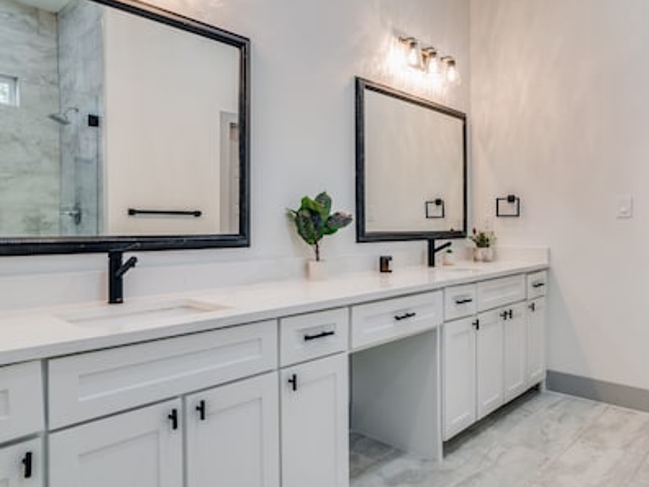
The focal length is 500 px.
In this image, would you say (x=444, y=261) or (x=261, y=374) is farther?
(x=444, y=261)

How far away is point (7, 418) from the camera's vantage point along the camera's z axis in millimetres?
1046

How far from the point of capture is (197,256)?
1.96 m

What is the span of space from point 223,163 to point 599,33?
2.41 metres

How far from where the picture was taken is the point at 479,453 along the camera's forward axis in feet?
7.64

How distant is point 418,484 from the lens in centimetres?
206

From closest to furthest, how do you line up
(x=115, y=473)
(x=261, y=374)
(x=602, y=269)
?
(x=115, y=473)
(x=261, y=374)
(x=602, y=269)

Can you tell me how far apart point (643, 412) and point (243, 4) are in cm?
298

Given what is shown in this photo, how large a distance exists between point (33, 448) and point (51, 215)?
2.48 feet

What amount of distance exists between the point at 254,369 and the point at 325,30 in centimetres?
174

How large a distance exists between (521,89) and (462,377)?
6.41 feet

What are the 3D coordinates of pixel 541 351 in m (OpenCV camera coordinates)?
(1.35, 0.67, 3.09)

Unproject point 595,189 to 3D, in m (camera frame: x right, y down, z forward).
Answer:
(1.63, -0.33, 2.93)

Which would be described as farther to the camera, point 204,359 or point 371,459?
point 371,459

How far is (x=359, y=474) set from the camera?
7.09ft

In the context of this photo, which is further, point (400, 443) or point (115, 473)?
point (400, 443)

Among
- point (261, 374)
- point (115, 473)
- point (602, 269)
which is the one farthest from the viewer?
point (602, 269)

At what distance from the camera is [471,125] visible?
3439mm

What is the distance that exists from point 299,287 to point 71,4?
1.27 meters

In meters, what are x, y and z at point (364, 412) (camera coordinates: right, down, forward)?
(0.21, 0.85, 2.55)

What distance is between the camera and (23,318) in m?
1.39

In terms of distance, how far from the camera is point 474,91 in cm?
343

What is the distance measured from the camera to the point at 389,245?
283 cm
